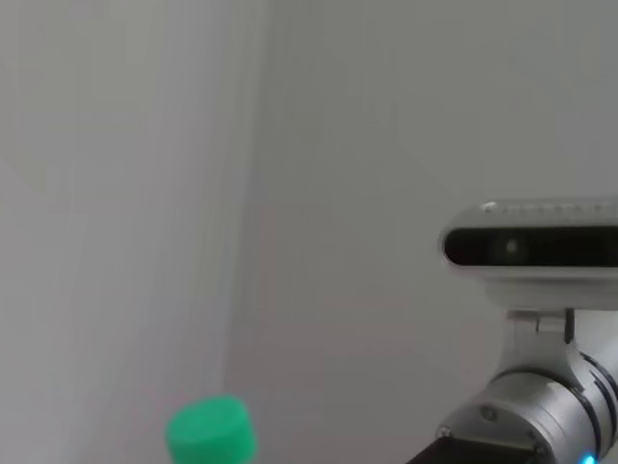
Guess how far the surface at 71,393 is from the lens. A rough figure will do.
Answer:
The surface at 71,393 is at a depth of 27 in.
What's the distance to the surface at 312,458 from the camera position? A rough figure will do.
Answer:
The distance from the camera to the surface at 312,458 is 37 in.
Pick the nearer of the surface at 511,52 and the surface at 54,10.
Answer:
Out of the surface at 511,52 and the surface at 54,10, closest to the camera is the surface at 54,10.
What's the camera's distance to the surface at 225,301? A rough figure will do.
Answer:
From where the picture was taken, the surface at 225,301 is about 38 in away.
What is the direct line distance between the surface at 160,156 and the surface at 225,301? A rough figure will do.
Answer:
The 3D distance between the surface at 160,156 and the surface at 225,301 comes to 9 in.
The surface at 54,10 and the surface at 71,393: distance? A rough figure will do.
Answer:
The distance separating the surface at 54,10 and the surface at 71,393 is roughly 11 in.
